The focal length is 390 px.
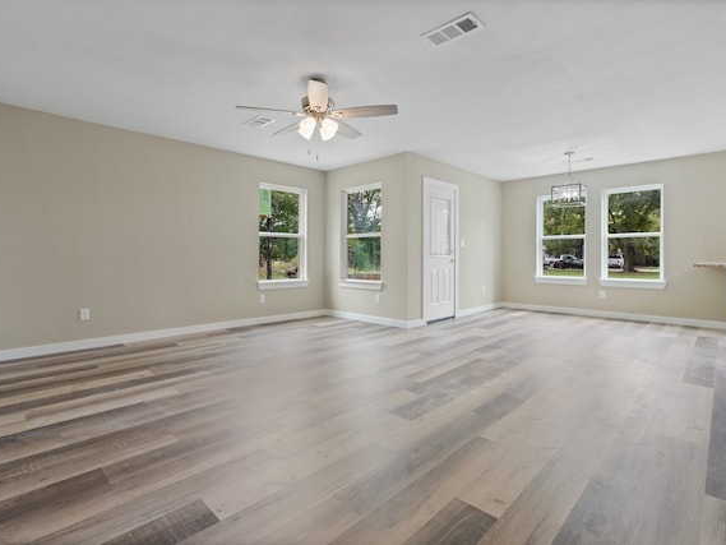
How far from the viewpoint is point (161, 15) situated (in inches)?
97.0

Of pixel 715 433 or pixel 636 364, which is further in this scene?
pixel 636 364

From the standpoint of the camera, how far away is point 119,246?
14.9 ft

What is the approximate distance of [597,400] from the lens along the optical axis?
9.50ft

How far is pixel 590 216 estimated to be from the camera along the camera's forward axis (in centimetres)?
687

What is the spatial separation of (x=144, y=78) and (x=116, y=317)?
106 inches

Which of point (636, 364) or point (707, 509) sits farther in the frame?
point (636, 364)

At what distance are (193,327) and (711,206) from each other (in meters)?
7.44

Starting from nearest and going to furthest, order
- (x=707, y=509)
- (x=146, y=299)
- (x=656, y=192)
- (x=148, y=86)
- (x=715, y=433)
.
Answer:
(x=707, y=509) < (x=715, y=433) < (x=148, y=86) < (x=146, y=299) < (x=656, y=192)

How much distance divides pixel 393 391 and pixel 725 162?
602 cm

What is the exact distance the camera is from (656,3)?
2425mm

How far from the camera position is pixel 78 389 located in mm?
2964

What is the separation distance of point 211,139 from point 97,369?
3026mm

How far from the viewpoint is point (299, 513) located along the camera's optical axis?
157cm

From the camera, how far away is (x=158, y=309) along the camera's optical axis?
488cm

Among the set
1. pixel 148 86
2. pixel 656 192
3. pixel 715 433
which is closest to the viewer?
pixel 715 433

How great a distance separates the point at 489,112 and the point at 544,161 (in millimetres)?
2580

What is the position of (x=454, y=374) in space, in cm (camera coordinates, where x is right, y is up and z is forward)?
(80, -89, 348)

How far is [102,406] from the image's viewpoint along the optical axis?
264cm

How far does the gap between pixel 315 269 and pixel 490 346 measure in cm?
327

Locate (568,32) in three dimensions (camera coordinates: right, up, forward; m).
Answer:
(1.38, 1.62, 2.72)

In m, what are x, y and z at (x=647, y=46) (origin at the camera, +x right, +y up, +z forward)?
(2.03, 1.61, 2.91)

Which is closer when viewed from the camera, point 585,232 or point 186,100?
point 186,100
